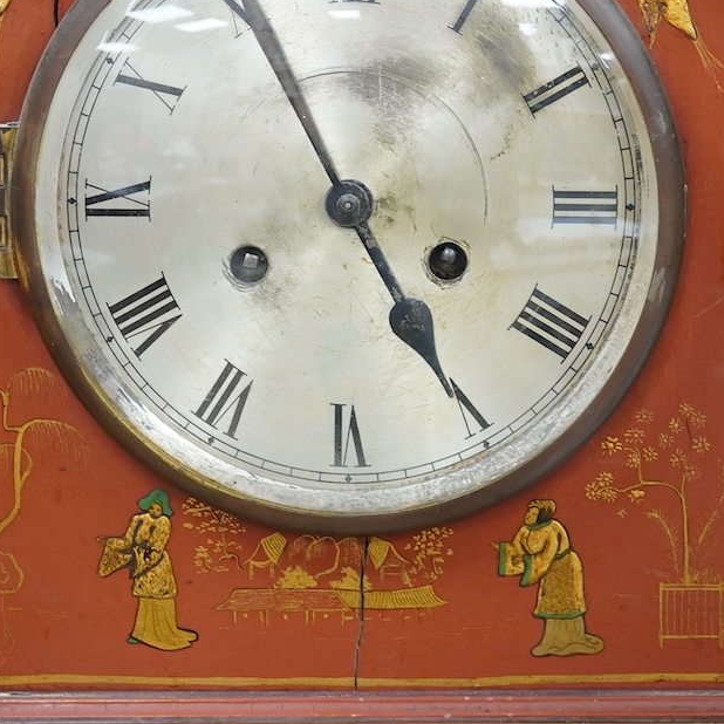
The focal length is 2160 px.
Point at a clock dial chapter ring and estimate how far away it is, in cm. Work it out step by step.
Pixel: (376, 150)
Opposite edges: (34, 81), (661, 319)
Size in pixels = sqrt((661 - 34)**2 + (319 - 81)**2) = 671 px
Actual size ~ 20.7 cm
Distance from the camera = focal length * actual size / size in pixels = 2160 * 20.7 / 671 = 66.6 cm
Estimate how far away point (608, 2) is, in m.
0.66
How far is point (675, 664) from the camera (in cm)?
68.8
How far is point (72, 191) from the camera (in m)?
0.66
